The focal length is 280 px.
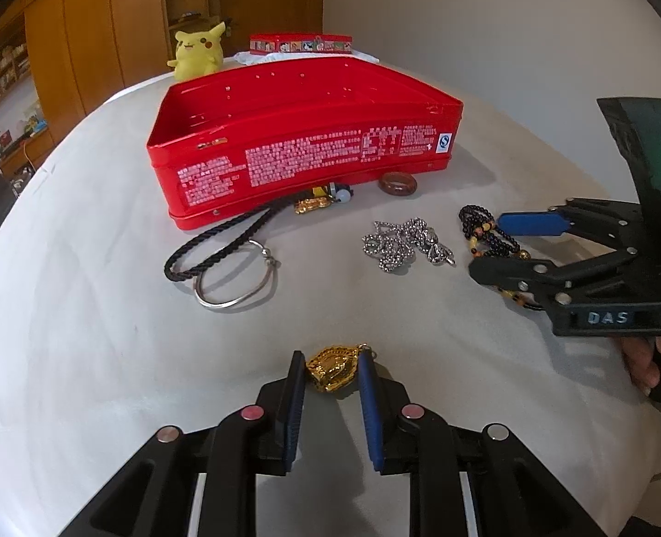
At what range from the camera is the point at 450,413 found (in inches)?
4.17

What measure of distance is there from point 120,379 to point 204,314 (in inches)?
2.38

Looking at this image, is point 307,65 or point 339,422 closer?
point 339,422

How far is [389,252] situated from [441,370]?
0.245ft

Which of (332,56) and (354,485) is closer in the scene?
(354,485)

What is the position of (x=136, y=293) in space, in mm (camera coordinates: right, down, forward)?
(-118, 13, 142)

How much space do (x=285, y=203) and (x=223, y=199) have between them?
0.042m

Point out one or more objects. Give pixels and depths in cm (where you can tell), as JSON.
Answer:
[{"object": "pale bead", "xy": [344, 196], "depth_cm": 19.2}, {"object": "thin silver bangle", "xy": [237, 279]}, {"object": "small gold charm", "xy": [311, 204], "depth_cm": 18.9}, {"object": "black braided cord", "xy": [221, 240]}, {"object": "yellow plush toy", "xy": [198, 49]}, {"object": "brown ring", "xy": [398, 183]}]

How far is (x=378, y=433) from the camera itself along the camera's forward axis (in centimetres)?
6.9

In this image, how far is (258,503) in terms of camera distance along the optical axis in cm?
8.0

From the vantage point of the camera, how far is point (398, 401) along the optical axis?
83 mm

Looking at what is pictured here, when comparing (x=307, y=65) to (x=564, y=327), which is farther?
(x=307, y=65)

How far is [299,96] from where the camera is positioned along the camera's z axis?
33.7 centimetres

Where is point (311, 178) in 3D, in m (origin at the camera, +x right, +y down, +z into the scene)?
(-0.013, -0.064, 0.192)

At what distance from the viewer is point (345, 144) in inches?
7.22

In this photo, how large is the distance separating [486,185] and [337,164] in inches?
5.57

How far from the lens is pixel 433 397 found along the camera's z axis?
0.365ft

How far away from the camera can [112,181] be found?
0.751ft
